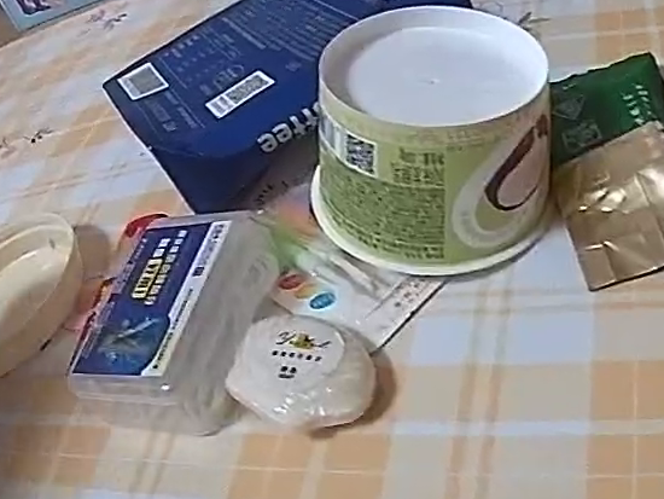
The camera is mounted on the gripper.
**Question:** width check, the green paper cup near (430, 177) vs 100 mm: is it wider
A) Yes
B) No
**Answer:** B

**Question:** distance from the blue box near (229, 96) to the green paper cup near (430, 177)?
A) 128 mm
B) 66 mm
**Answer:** A

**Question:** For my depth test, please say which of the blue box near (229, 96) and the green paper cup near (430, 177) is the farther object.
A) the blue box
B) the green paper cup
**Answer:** A

